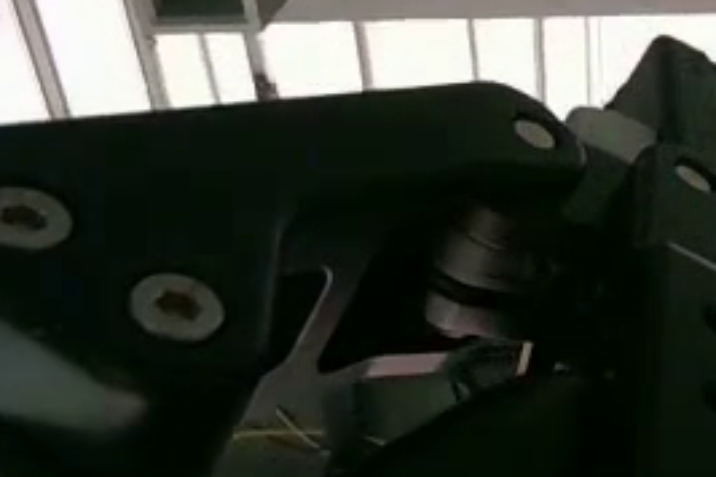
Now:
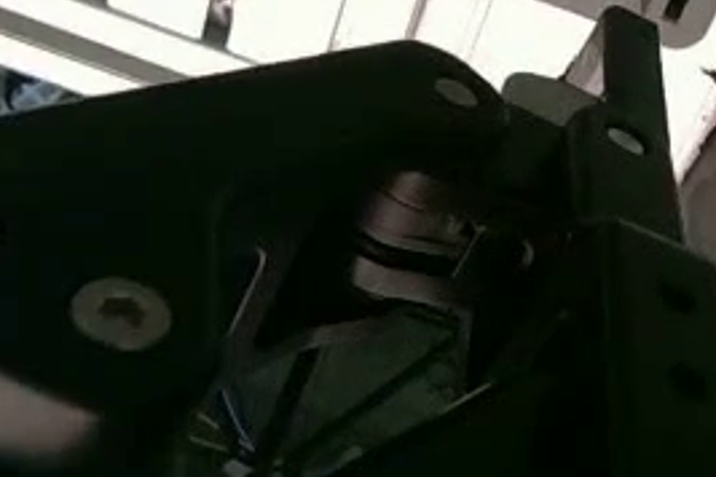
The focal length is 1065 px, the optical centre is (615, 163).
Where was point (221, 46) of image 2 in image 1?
hidden
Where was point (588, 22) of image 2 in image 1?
[688, 16]
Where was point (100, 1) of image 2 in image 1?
hidden
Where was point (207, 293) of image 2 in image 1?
on the gripper
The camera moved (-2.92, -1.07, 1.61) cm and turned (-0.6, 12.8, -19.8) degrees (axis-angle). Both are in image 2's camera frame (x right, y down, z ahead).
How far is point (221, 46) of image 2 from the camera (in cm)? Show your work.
In image 1: hidden, so can't triangulate
Depth: about 35.0 cm
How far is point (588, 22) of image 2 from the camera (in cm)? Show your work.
In image 1: (688, 16)
Lens distortion: small
With the camera's turn undone = (688, 16) rotated by (0.6, -12.8, 19.8) degrees = (501, -3)
Disparity in x = 501 - 588 = -87 px
Pixels from centre = 501 - 615 = -114 px
Depth = (focal length * move right - pixels from centre * move ahead) / disparity = (1065 * (-2.92) - (-114) * 1.61) / (-87) = (-3109.8 - (-183.54)) / (-87) = -2926.26 / (-87) = 33.6 cm
